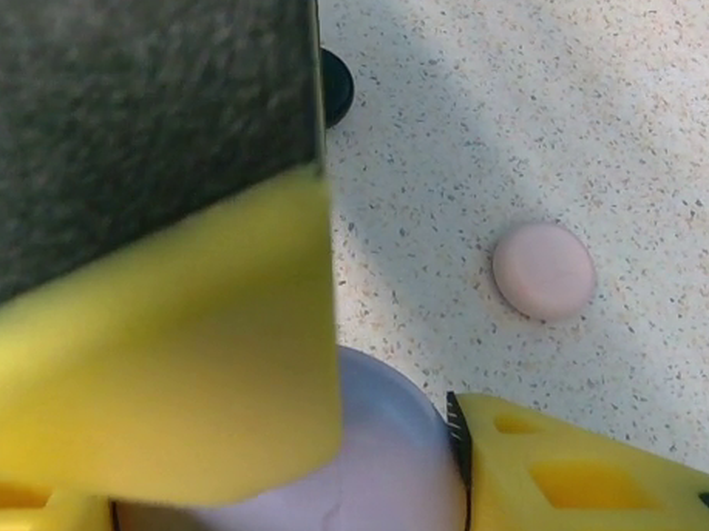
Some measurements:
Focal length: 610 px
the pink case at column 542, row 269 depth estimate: 0.290 meters.
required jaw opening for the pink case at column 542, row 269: 0.049 meters.
